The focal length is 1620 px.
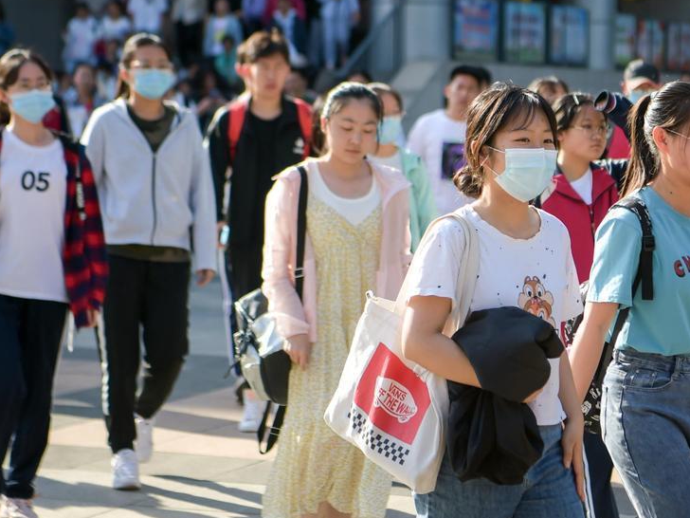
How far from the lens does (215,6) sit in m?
25.7

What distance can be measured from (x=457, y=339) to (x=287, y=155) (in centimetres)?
453

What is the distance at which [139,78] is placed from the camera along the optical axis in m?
7.50

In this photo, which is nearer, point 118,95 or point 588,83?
point 118,95

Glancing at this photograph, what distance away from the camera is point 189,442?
8.53m

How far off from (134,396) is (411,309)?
12.3 ft

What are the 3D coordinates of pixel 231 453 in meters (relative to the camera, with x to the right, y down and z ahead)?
(-0.57, 0.98, 8.27)

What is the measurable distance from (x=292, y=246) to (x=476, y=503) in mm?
2015

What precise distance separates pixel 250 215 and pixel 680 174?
14.0 ft

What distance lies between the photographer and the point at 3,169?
6.77 meters

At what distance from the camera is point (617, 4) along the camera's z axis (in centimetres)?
3821

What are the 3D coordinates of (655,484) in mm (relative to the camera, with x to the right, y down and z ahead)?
(821, 596, 4260)

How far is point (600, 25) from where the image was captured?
32.5 metres

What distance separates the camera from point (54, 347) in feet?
22.4

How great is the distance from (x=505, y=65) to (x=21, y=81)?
877 inches

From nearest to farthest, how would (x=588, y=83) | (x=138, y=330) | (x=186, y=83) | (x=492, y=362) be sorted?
(x=492, y=362) → (x=138, y=330) → (x=186, y=83) → (x=588, y=83)

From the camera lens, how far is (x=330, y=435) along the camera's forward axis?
5.78 metres

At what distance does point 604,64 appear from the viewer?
32.3 metres

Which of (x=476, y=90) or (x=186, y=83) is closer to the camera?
(x=476, y=90)

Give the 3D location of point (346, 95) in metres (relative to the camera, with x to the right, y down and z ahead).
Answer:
(0.01, -0.60, 5.92)

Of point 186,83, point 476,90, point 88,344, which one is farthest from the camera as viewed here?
point 186,83

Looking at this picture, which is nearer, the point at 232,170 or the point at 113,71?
the point at 232,170

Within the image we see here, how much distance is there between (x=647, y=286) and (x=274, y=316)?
1848mm
